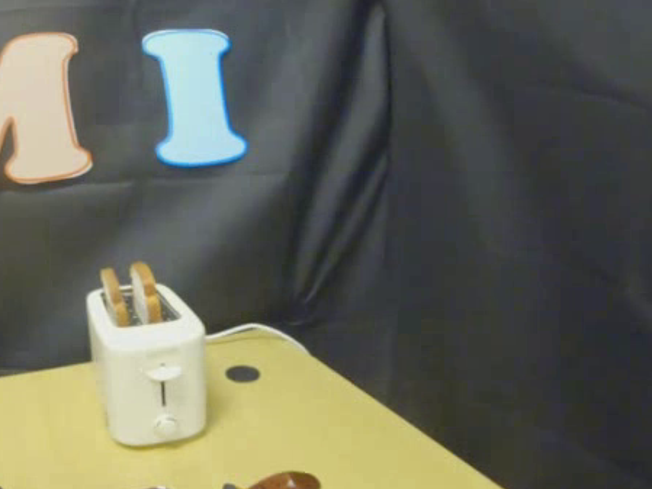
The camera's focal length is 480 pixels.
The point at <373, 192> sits 41 in from the camera.
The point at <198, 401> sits 20 in from the camera.
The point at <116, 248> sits 30 in from the camera.
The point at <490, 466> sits 36 in from the camera.
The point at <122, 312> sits 20 in from the camera.
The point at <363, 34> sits 41 in from the camera.
